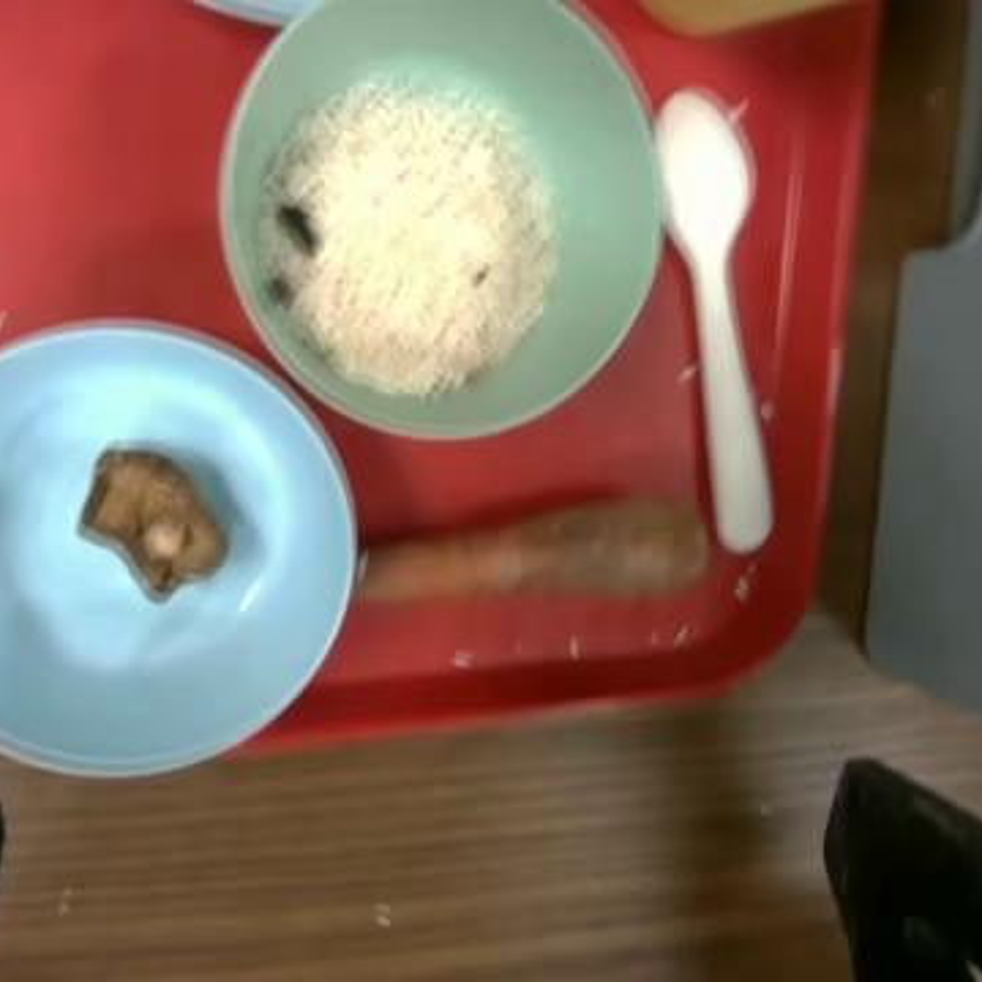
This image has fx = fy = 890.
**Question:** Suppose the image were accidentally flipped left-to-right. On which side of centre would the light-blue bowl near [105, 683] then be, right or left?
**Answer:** right

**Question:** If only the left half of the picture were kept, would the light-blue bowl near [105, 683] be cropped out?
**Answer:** no

